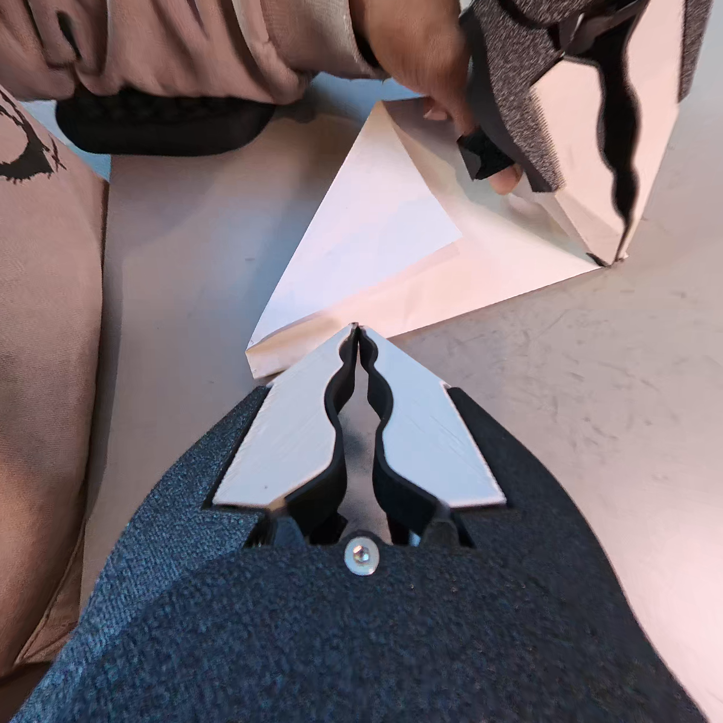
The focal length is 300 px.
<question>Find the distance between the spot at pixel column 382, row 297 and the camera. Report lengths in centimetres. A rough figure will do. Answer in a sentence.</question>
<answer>Seen from the camera, the spot at pixel column 382, row 297 lies at a depth of 18 centimetres.</answer>
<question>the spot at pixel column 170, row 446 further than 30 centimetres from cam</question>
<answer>No</answer>
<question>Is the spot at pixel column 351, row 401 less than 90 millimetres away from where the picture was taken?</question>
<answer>No</answer>
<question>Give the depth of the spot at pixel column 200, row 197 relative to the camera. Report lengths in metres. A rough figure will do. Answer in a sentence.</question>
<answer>The spot at pixel column 200, row 197 appears at a camera distance of 0.22 metres.</answer>
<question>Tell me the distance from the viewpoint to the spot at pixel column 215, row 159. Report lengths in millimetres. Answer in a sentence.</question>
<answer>The spot at pixel column 215, row 159 appears at a camera distance of 227 millimetres.</answer>
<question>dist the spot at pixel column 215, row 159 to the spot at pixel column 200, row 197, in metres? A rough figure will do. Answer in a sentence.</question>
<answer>The spot at pixel column 200, row 197 lies at a distance from the spot at pixel column 215, row 159 of about 0.03 metres.</answer>
